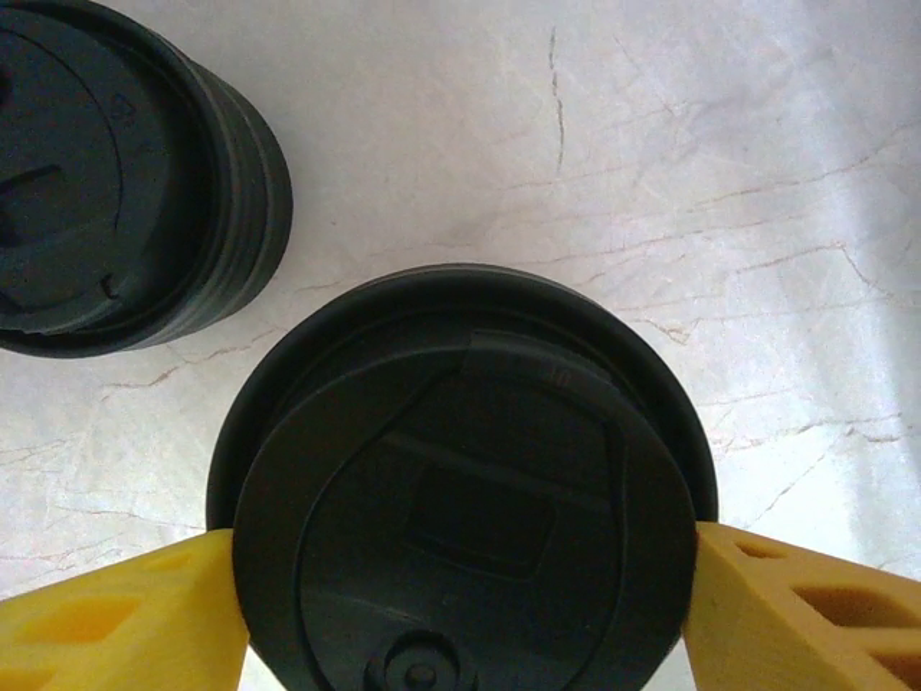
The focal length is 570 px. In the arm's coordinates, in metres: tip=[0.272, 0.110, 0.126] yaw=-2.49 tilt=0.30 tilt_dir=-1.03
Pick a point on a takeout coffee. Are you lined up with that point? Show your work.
Takeout coffee: pixel (461, 491)
Where the gripper would land: (462, 560)
Gap right in the image ≈ -0.001 m
Gap up in the image ≈ 0.016 m
Image right, in the arm's axes = (cos(yaw), sin(yaw)) = (cos(-2.49), sin(-2.49)) = (-0.795, -0.606)
Image up, in the arm's axes = (-sin(yaw), cos(yaw)) = (0.606, -0.795)
Move = gap right × image right + gap up × image up = -0.001 × (-0.795, -0.606) + 0.016 × (0.606, -0.795) = (0.010, -0.012) m
Target = tip + move = (0.272, 0.110) + (0.010, -0.012) = (0.282, 0.098) m
Distance to move = √(0.010² + (-0.012)²) = 0.016 m
Lined up (within 0.02 m)? 0.016 < 0.02, so yes
